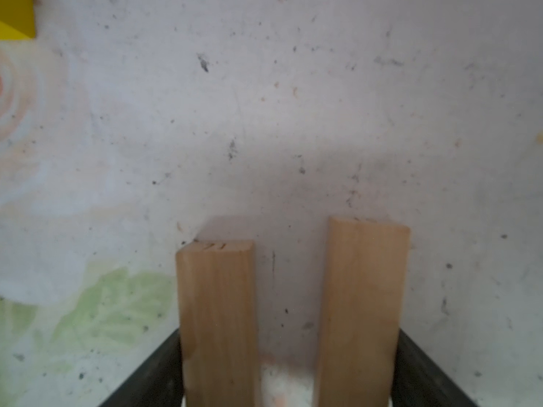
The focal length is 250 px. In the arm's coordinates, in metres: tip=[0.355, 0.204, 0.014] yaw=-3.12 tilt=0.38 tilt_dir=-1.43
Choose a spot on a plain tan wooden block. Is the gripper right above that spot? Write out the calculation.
Plain tan wooden block: at (221, 362)
Where the gripper would land: (284, 336)
Error right in the image ≈ -0.019 m
Error up in the image ≈ 0.003 m
Image right, in the arm's axes = (cos(yaw), sin(yaw)) = (cos(-3.12), sin(-3.12)) = (-1.000, -0.022)
Image up, in the arm's axes = (-sin(yaw), cos(yaw)) = (0.022, -1.000)
Move = error right * image right + error up * image up = -0.019 * (-1.000, -0.022) + 0.003 * (0.022, -1.000) = (0.019, -0.003) m
New position = tip + move = (0.355, 0.204) + (0.019, -0.003) = (0.374, 0.201) m
Distance to move = sqrt(0.019^2 + (-0.003)^2) = 0.019 m
Lined up (within 0.02 m)? 0.019 < 0.02, so yes
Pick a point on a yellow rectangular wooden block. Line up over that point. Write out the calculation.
Yellow rectangular wooden block: at (3, 2)
Where the gripper would land: (284, 336)
Error right in the image ≈ -0.090 m
Error up in the image ≈ 0.112 m
Image right, in the arm's axes = (cos(yaw), sin(yaw)) = (cos(-3.12), sin(-3.12)) = (-1.000, -0.022)
Image up, in the arm's axes = (-sin(yaw), cos(yaw)) = (0.022, -1.000)
Move = error right * image right + error up * image up = -0.090 * (-1.000, -0.022) + 0.112 * (0.022, -1.000) = (0.092, -0.110) m
New position = tip + move = (0.355, 0.204) + (0.092, -0.110) = (0.447, 0.094) m
Distance to move = sqrt(0.092^2 + (-0.110)^2) = 0.143 m
Already lined up (within 0.02 m)? 0.143 >= 0.02, so no
